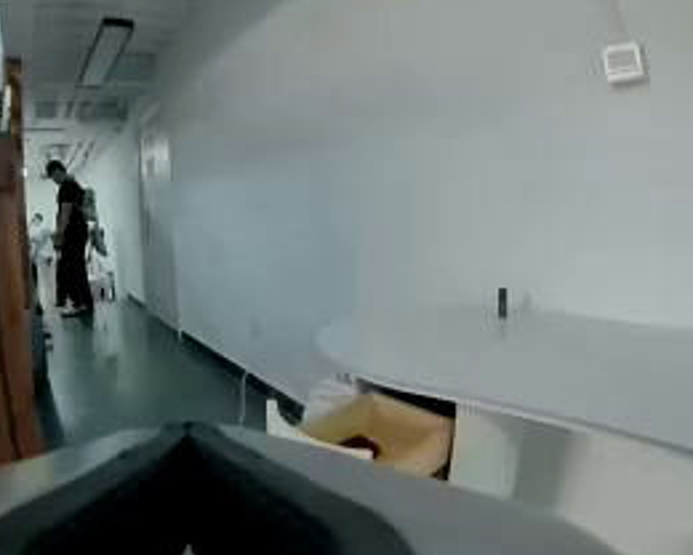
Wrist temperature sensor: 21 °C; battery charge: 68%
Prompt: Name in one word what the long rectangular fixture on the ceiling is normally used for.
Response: Lighting

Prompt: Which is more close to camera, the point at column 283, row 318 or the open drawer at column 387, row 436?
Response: the open drawer at column 387, row 436

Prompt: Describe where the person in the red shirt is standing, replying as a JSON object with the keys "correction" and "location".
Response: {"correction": "the person's shirt is black, not red", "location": "in the hallway on the left"}

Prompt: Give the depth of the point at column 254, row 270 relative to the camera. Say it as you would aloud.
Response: seven feet

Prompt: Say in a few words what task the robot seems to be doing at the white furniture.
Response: Possibly opening or closing a drawer

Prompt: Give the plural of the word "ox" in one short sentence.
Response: The plural of "ox" is "oxen".

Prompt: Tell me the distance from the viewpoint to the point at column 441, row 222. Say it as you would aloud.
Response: four feet

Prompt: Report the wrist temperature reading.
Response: The wrist temperature is 21 °C.

